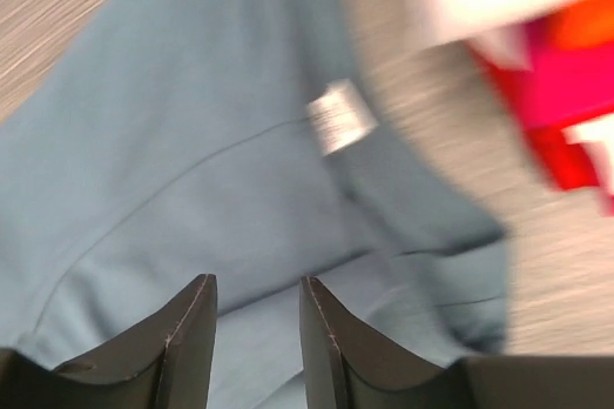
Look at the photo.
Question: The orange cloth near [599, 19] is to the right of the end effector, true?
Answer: yes

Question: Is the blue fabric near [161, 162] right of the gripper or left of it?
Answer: Compared with the jaws, the blue fabric near [161, 162] is off to the left.

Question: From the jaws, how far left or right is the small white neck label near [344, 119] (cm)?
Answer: The left/right gap between the gripper fingers and the small white neck label near [344, 119] measures 4.0 cm right.

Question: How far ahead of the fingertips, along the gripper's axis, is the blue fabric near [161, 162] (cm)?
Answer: The along-axis distance from the fingertips to the blue fabric near [161, 162] works out to 11.2 cm.

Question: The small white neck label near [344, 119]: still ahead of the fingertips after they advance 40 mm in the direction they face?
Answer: yes

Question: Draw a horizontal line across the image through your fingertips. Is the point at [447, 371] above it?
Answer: No.

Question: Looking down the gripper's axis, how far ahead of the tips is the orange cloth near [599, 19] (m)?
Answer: The forward distance from the fingertips along the approach axis to the orange cloth near [599, 19] is 0.014 m.

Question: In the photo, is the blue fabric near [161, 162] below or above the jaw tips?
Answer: The blue fabric near [161, 162] appears above the jaw tips in the photo.

